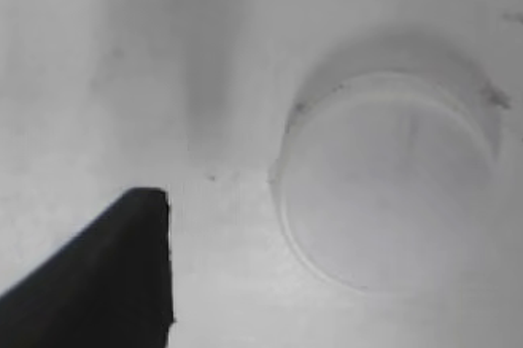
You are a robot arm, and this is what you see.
Q1. Relative to my fingertips, how far to the side is the cap located at (x=387, y=181) (millimeters)? Positive means left.
A1. -5

Q2. Quick check: fingertips to the cap located at (x=387, y=181), along the approach axis, how far (millimeters)?
A2. 20

